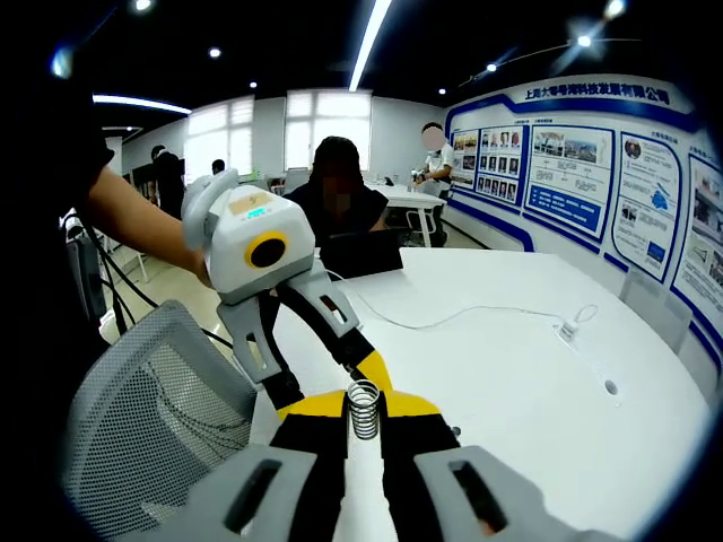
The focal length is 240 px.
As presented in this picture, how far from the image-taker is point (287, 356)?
339mm

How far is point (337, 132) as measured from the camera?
386.1 cm

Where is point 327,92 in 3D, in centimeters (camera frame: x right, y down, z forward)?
(-73.9, -359.7, 346.7)

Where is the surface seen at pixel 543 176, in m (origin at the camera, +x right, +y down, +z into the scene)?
(1.966, -1.139, 1.896)

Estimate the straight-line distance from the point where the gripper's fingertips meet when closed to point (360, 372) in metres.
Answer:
0.03

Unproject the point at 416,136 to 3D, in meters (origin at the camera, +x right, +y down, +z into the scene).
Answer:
(0.993, -2.827, 3.992)

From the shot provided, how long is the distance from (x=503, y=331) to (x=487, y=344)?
0.214 feet

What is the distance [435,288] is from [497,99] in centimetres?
352.8

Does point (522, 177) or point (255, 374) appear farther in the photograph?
point (522, 177)

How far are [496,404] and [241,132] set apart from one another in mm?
5177

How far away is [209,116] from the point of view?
3.19m

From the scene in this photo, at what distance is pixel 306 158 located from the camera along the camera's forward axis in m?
4.01

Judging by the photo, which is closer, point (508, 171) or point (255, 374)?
point (255, 374)

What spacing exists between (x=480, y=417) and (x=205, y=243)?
34.5 cm

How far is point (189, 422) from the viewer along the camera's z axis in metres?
0.17

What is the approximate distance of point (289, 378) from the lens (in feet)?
0.47

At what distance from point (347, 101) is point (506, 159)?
10.152 feet

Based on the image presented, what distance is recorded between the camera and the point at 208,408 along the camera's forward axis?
0.21 meters

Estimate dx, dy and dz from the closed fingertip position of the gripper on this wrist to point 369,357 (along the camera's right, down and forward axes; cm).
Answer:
(-0.1, -0.6, 4.0)

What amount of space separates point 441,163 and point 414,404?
277.5 cm

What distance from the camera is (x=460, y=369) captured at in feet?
1.07

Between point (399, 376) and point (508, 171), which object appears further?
point (508, 171)

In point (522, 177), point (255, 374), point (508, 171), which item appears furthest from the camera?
point (508, 171)

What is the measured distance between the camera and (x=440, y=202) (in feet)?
6.93

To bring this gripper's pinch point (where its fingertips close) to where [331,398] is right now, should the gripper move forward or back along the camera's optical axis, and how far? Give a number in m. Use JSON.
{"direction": "back", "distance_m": 0.032}

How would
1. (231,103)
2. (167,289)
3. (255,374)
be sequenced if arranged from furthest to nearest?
(231,103) → (167,289) → (255,374)

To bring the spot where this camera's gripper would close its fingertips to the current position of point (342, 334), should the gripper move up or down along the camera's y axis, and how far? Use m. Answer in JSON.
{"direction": "up", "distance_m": 0.023}
